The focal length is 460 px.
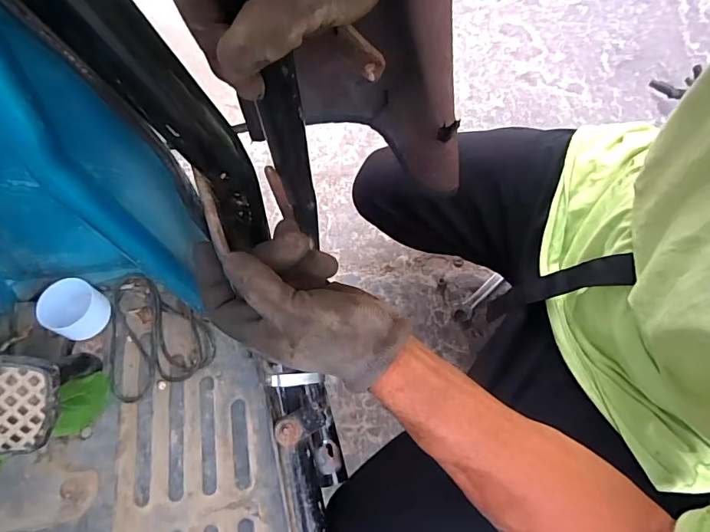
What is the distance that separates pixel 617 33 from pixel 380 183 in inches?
33.47

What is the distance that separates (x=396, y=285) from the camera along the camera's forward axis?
2.709ft

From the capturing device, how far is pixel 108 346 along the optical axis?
509 millimetres

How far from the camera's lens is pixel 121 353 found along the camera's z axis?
1.654 feet

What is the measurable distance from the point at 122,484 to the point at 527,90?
1018 mm

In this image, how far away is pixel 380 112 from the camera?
0.512 metres

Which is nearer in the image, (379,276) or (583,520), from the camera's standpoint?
(583,520)

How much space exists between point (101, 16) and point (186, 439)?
390 millimetres

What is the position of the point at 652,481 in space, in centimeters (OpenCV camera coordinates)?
(25.8, 18.7, 40.0)

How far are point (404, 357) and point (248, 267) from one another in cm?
12.0

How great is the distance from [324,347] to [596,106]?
0.977m

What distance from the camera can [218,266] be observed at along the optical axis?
1.086 feet

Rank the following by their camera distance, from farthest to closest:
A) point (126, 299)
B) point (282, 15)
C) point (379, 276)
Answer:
1. point (379, 276)
2. point (126, 299)
3. point (282, 15)

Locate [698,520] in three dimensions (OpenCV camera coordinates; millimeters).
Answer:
(184, 136, 247)

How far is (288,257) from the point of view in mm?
317

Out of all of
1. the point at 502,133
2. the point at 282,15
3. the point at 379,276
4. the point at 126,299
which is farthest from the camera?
the point at 379,276

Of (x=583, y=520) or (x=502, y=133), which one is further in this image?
(x=502, y=133)

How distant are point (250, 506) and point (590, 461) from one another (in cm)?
30.4

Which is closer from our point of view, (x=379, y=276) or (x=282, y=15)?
(x=282, y=15)

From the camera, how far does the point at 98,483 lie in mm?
448

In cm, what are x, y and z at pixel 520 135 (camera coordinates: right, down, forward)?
(21.0, -16.6, 58.7)

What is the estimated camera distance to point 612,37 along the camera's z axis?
108.6cm

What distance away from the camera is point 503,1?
1139 millimetres
